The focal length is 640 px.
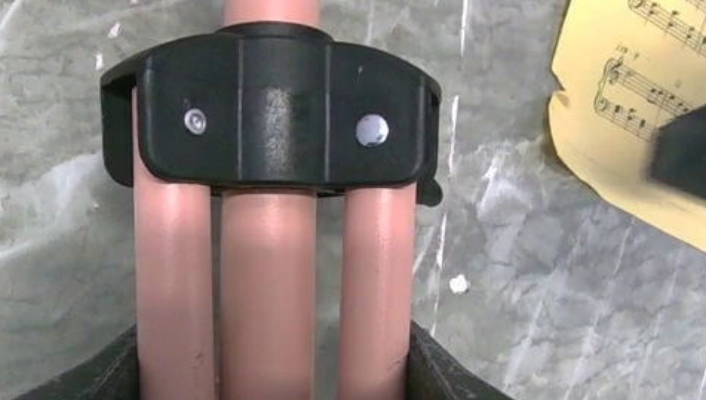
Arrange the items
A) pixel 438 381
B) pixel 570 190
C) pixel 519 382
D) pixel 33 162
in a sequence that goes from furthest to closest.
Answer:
pixel 570 190 > pixel 519 382 > pixel 33 162 > pixel 438 381

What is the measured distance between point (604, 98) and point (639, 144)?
2.6 cm

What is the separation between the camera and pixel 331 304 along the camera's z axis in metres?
0.180

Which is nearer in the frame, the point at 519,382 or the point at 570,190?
the point at 519,382

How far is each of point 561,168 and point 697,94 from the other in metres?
0.079

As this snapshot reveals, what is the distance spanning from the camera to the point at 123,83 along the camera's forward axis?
0.111 metres

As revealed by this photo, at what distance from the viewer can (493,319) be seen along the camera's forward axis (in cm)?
21.4

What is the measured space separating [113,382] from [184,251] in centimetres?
2.4

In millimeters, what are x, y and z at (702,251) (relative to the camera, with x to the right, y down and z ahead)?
(149, 22, 280)

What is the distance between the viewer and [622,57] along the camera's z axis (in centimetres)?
25.4

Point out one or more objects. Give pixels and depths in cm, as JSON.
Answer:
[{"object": "black plastic collar", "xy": [273, 116], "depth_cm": 10.7}]

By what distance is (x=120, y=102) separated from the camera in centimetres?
11.5

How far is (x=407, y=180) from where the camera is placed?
4.51 inches

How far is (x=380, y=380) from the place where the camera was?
11.4cm

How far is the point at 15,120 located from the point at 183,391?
0.079m

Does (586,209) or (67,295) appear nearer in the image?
(67,295)

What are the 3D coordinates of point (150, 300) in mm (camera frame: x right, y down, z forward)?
(-35, 17, 107)

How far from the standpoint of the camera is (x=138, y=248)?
0.108 m
